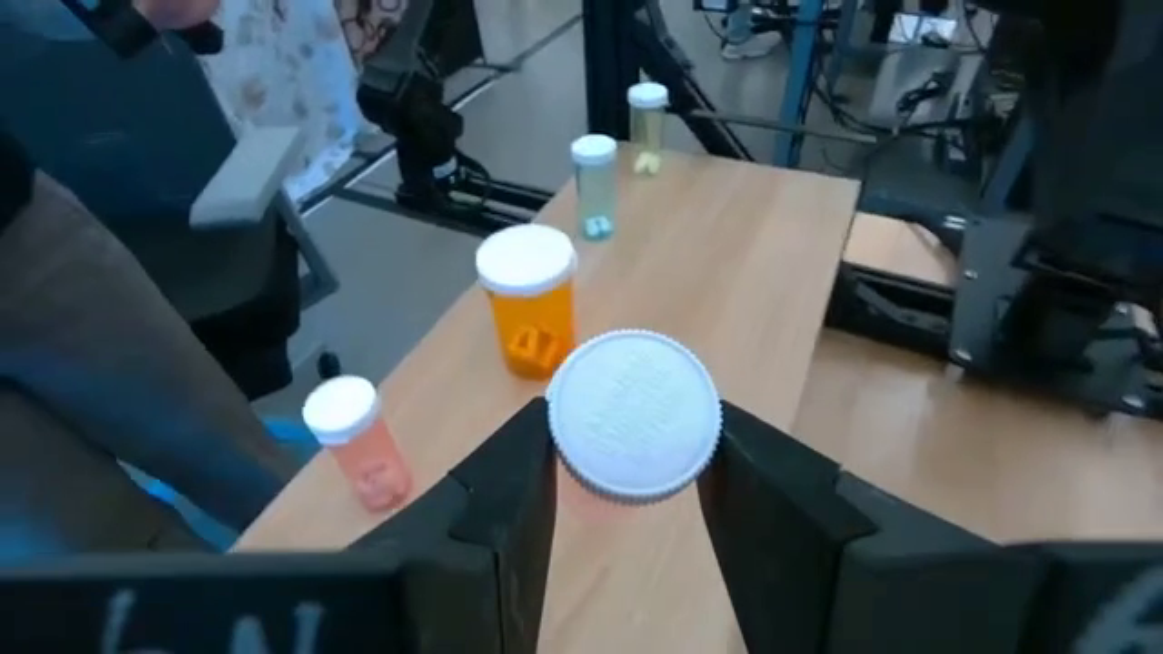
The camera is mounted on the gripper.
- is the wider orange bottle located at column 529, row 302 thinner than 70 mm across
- Yes.
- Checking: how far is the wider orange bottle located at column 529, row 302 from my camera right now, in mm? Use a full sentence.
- The camera is separated from the wider orange bottle located at column 529, row 302 by 265 mm.
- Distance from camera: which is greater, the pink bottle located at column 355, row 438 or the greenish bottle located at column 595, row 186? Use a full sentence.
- Between the pink bottle located at column 355, row 438 and the greenish bottle located at column 595, row 186, the object deeper in the scene is the greenish bottle.
